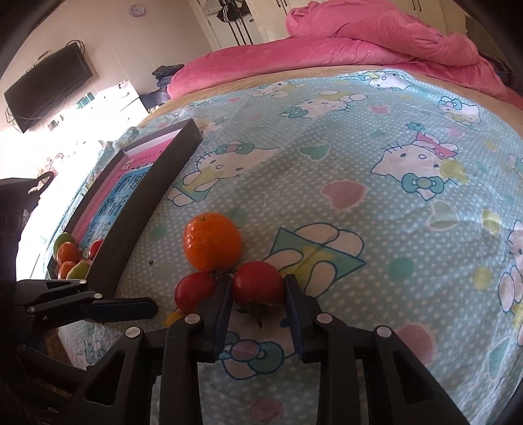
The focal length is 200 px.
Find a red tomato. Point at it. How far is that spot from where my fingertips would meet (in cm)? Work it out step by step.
Where the fingertips would meet: pixel (261, 284), depth ≈ 12.9 cm
Red tomato: pixel (257, 282), depth ≈ 10.5 cm
Forward = object depth - fingertip depth = 10.5 - 12.9 = -2.4 cm
Right of the fingertips ≈ -0.2 cm
Down from the fingertips ≈ -0.8 cm
Distance = √(forward² + right² + down²) = √((-2.4)² + (-0.2)² + (-0.8)²) = 2.5 cm
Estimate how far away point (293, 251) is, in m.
0.131
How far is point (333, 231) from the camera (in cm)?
12.8
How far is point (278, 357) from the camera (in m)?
0.094
